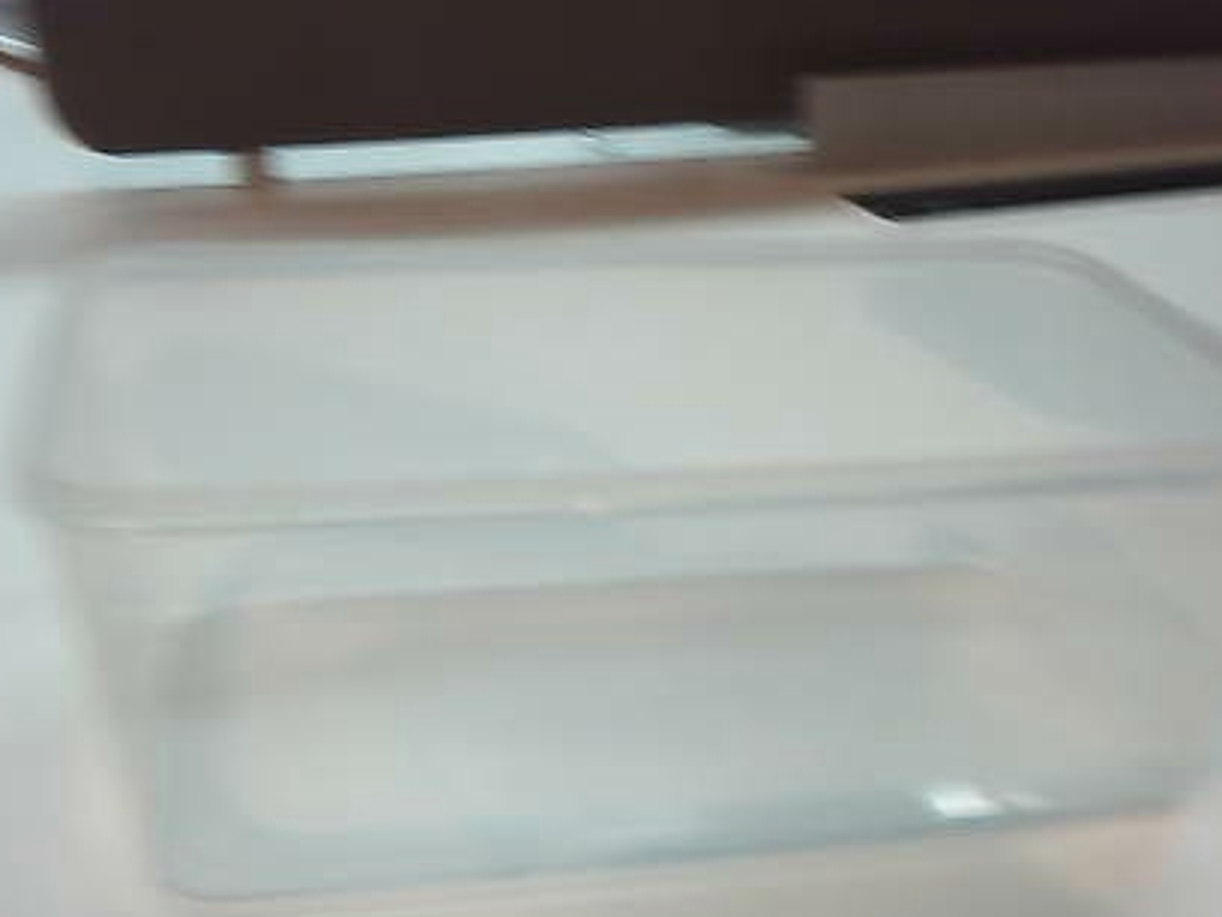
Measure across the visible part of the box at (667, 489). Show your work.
Physical size ≈ 16.6 cm
Edge pixels: (666, 255), (671, 857)
Apparent size = √((671 - 666)² + (857 - 255)²) = 602 px
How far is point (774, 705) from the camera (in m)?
0.377
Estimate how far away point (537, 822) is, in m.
0.332
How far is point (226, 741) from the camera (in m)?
0.349
